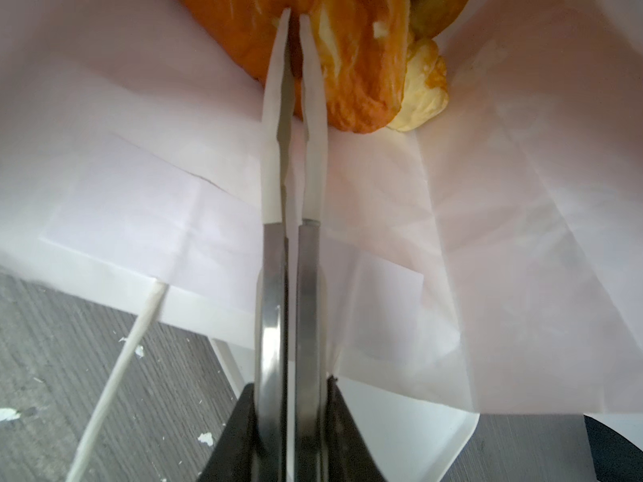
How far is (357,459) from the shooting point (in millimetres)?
62

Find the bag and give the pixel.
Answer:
[131,146]

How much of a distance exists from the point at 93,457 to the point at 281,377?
0.157m

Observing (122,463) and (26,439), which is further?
(122,463)

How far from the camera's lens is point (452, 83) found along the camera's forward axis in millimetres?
199

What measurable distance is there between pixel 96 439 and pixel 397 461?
9.76 inches

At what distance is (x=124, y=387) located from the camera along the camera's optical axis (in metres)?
0.145

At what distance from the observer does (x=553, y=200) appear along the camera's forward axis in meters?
0.140

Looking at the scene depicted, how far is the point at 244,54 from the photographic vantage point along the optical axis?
0.398ft

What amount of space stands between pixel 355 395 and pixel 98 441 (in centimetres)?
18.2

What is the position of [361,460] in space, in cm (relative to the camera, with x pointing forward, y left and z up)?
(6.2, -0.9, -4.7)

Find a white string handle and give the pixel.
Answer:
(117, 366)

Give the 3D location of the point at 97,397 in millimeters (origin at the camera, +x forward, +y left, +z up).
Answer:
(138, 126, -83)

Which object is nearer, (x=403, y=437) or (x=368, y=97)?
(x=368, y=97)

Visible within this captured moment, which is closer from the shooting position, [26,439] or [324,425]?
[324,425]

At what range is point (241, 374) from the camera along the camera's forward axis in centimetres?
18.2

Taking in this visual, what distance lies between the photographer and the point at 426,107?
19.1 centimetres

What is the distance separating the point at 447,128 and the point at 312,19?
0.120 metres

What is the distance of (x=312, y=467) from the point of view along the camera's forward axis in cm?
6.8
